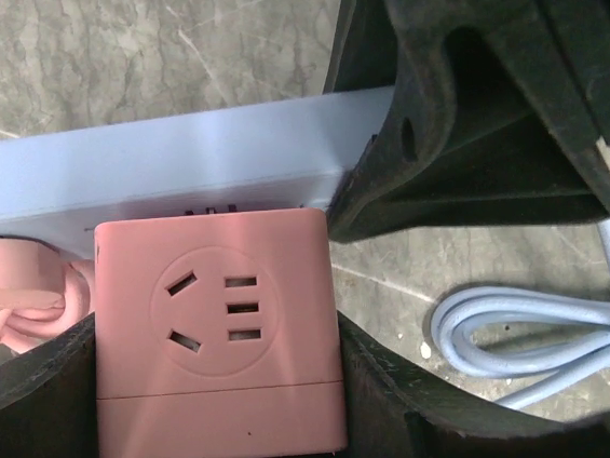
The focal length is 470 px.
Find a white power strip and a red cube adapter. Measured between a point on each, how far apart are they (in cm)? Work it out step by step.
White power strip: pixel (253, 157), depth: about 12.9 cm
Red cube adapter: pixel (220, 389), depth: about 10.7 cm
Gap across the image: about 5.9 cm
Depth gap = 12.9 - 10.7 = 2.2 cm
Straight-line distance = sqrt(gap across the image^2 + depth gap^2) = sqrt(5.9^2 + 2.2^2) = 6.3 cm
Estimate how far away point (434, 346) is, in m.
0.247
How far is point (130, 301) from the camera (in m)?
0.111
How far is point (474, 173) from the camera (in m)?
0.115
